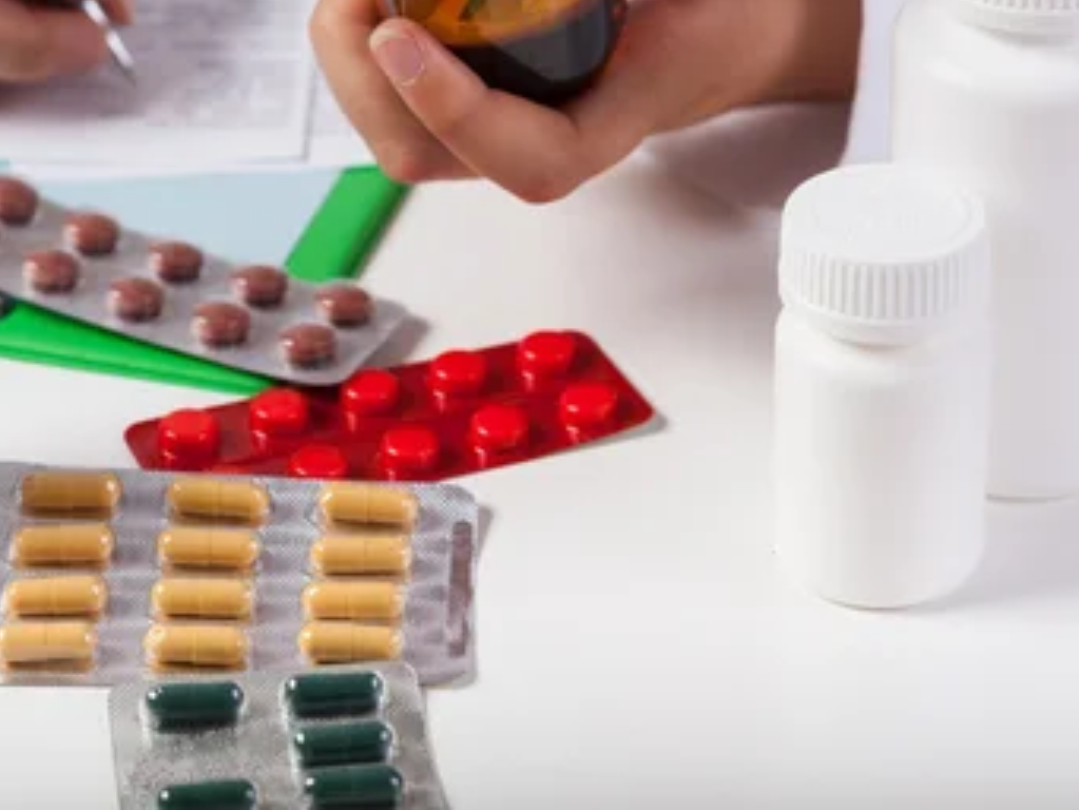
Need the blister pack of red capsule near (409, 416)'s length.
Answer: 4.0in
